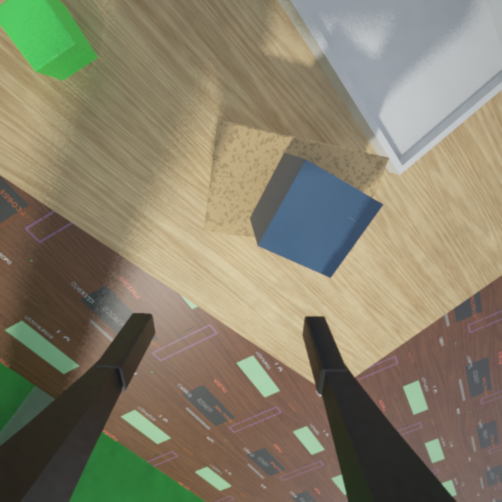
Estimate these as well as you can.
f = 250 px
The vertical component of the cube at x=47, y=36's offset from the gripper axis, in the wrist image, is 13.2 centimeters up.
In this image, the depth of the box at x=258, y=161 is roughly 13.4 centimeters.
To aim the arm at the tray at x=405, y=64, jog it 11.7 centimeters right and 13.1 centimeters up.
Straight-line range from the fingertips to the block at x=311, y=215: 6.4 centimeters.
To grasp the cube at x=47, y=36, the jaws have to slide left.
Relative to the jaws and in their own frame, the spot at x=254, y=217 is 1.2 centimeters right, 4.3 centimeters up and 3.7 centimeters forward.
